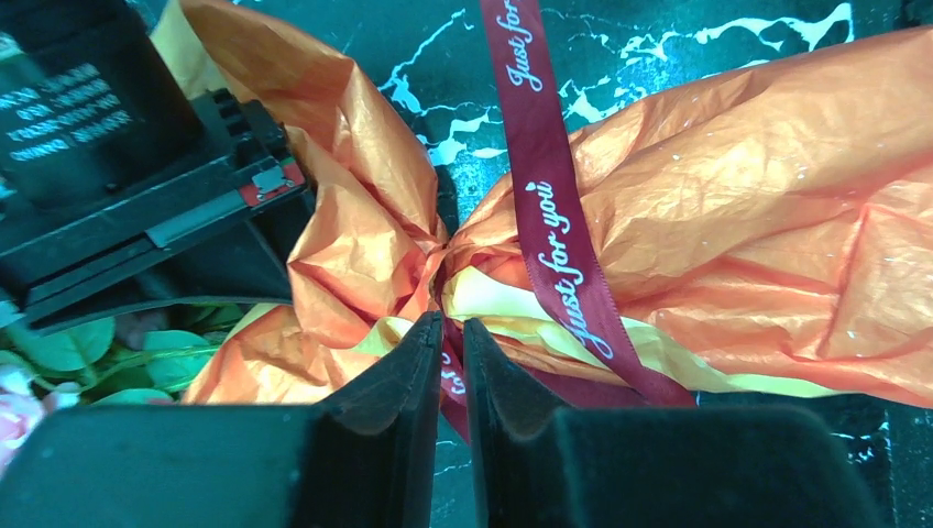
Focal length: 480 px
As the wrist camera sees it, which direction, left or right, takes the gripper away from contact with the green leaf at x=66, y=351?
right

Would at least one of these be false in the camera view: 'the dusty-pink rose at x=24, y=409 is right of the gripper', 'the gripper is left of the dusty-pink rose at x=24, y=409'?
yes

